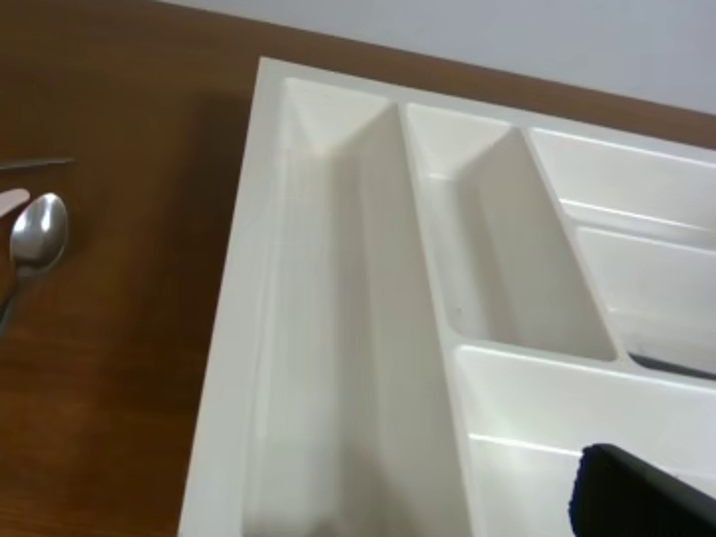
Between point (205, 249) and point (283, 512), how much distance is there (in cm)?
14.9

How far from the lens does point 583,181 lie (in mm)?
459

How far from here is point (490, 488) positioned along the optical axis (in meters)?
0.280

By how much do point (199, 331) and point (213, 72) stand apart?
0.261m

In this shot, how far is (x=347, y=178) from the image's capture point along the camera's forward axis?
1.371ft

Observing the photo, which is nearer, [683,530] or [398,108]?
[683,530]

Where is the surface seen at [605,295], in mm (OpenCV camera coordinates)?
(140, 15, 391)

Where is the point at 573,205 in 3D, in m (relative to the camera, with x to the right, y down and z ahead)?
(0.146, -0.043, 0.466)

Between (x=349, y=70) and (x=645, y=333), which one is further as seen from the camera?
(x=349, y=70)

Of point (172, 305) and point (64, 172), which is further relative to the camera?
point (64, 172)

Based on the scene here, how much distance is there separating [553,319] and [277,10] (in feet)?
1.305

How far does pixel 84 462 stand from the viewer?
9.20 inches

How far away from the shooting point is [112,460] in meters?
0.238

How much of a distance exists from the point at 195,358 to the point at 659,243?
261 millimetres

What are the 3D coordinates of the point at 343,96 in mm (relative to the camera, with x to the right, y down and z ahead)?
(-11, -108, 404)

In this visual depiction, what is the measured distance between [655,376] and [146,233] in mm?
247

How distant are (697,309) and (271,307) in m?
0.253

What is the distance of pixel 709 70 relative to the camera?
65.2 centimetres

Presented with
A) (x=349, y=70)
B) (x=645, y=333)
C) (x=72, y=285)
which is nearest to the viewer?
(x=72, y=285)

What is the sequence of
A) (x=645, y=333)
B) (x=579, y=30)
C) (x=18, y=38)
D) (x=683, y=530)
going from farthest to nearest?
(x=579, y=30) > (x=18, y=38) > (x=645, y=333) > (x=683, y=530)

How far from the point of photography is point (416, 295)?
29.8 cm

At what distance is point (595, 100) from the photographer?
0.636 metres

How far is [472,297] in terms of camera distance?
37.1cm
